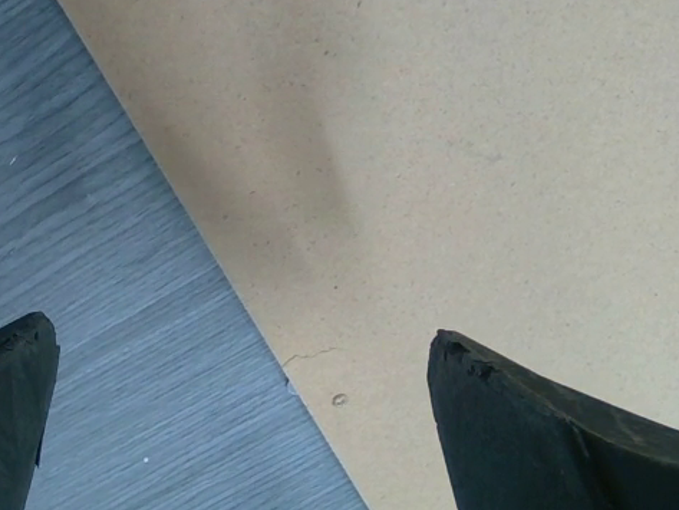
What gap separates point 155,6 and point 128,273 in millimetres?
77

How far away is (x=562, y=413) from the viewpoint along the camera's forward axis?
0.310 ft

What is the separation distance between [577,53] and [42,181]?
154 millimetres

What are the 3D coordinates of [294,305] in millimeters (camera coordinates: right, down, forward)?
(-15, 16, 198)

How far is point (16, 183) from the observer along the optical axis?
0.159 meters

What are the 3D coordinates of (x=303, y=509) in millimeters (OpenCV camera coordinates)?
(-15, 102, 248)

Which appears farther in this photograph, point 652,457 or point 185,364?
point 185,364

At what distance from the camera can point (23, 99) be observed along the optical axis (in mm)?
151

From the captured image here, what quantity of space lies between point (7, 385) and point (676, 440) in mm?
108

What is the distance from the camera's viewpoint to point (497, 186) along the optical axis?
0.198m

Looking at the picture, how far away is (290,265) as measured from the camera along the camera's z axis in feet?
0.627

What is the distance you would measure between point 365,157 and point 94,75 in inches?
3.06

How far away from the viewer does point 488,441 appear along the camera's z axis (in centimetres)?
11.4

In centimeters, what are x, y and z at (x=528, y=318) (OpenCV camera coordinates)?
(6.5, 2.2, 22.7)

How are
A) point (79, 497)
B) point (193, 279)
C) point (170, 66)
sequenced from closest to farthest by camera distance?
point (170, 66) < point (193, 279) < point (79, 497)

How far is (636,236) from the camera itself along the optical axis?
0.728 ft

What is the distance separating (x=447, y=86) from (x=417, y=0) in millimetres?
25

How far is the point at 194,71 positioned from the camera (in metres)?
0.157

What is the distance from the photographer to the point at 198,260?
7.29 inches

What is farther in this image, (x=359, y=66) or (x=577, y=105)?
(x=577, y=105)

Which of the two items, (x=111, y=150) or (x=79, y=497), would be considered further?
(x=79, y=497)

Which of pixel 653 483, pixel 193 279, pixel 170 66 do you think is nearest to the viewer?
pixel 653 483
